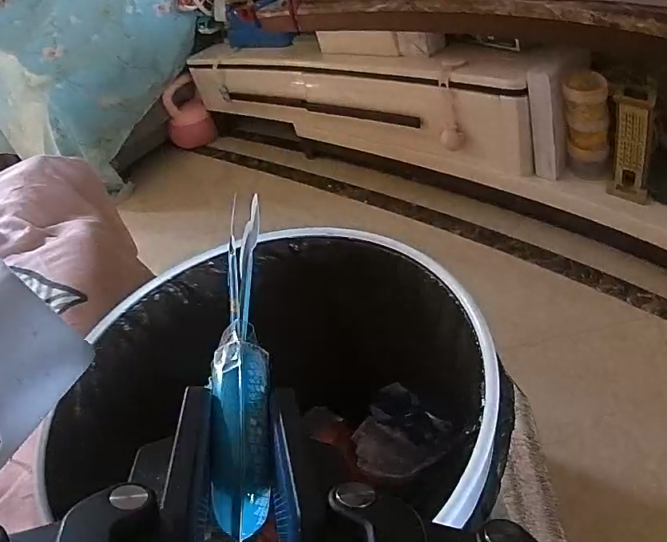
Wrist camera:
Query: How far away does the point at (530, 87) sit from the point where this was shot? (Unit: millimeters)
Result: Approximately 818mm.
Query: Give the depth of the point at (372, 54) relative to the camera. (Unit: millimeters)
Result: Approximately 1064mm.
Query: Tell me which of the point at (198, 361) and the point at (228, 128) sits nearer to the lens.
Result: Should be the point at (198, 361).
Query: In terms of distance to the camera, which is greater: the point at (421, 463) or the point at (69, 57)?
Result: The point at (69, 57), it's more distant.
